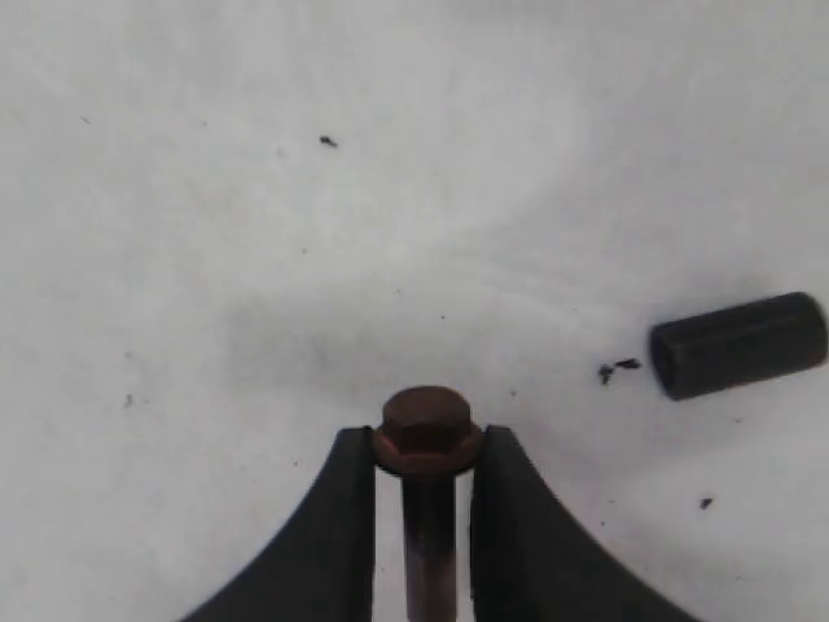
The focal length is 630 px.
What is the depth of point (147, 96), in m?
0.148
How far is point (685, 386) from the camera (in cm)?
15.4
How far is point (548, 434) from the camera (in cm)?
16.7
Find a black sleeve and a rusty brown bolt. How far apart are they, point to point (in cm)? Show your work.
Black sleeve: pixel (738, 342), depth ≈ 15.1 cm
Rusty brown bolt: pixel (426, 429), depth ≈ 10.1 cm
Offset in the image plane ≈ 7.5 cm
Depth offset = 15.1 - 10.1 = 5.0 cm
Total distance = √(offset in the image plane² + depth offset²) = √(7.5² + 5.0²) = 9.0 cm
